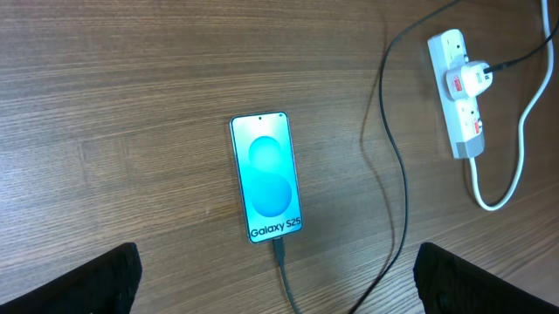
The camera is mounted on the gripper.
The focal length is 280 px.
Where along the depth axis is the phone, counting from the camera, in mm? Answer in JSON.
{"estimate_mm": 325}

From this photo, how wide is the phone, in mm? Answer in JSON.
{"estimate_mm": 68}

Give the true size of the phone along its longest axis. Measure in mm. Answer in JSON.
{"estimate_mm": 144}

